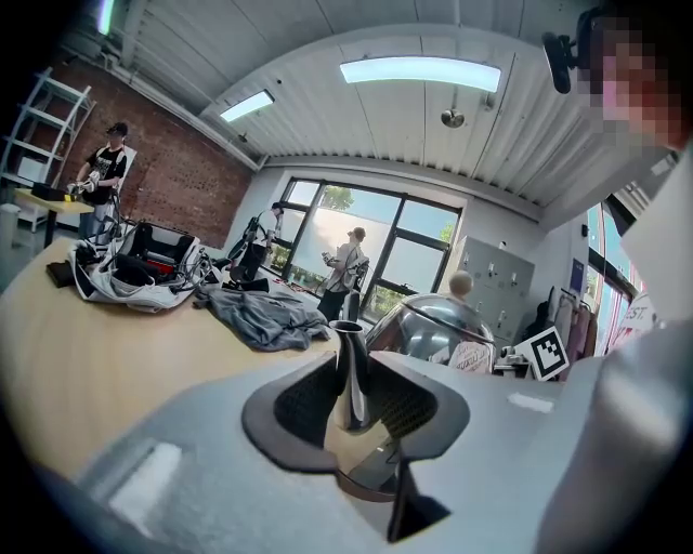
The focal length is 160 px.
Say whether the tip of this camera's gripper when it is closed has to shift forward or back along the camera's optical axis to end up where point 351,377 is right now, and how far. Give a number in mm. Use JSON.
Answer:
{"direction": "back", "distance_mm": 21}

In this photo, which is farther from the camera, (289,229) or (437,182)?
(289,229)

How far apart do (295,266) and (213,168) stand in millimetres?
2885

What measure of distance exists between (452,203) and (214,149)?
4696mm

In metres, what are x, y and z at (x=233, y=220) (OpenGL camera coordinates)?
(-2.860, 1.332, -3.475)

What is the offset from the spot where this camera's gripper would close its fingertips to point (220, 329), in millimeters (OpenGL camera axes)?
(-350, -97, -249)

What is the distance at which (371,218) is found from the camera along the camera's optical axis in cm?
271.6

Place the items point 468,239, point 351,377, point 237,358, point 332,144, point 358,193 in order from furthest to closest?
point 358,193 → point 332,144 → point 468,239 → point 237,358 → point 351,377

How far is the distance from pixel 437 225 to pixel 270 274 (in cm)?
313.7

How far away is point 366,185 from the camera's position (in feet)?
9.107

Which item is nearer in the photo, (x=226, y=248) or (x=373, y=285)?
(x=373, y=285)

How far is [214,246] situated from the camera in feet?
10.697

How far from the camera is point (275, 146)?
2.754 m

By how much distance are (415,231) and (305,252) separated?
1.986 m

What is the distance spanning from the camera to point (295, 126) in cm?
204.6

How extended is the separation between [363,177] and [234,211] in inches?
124.42

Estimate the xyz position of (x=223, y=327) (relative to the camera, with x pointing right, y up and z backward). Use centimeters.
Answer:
(-34.3, -14.9, -37.4)

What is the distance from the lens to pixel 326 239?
2.941 metres

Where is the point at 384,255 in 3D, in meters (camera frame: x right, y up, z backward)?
(0.579, 0.279, -2.531)

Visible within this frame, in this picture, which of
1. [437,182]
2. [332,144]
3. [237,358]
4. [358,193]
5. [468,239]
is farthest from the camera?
[358,193]

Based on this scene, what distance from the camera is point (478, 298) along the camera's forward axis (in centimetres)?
141.2

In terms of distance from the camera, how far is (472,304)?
1.424 meters

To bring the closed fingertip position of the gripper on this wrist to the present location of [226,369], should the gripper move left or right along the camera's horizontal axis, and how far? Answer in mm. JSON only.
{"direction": "left", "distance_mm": 250}

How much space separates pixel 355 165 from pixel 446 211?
168.3 cm

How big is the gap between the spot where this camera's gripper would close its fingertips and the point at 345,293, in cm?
173.5

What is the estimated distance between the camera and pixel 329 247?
2.902 m

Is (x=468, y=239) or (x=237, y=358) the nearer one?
(x=237, y=358)
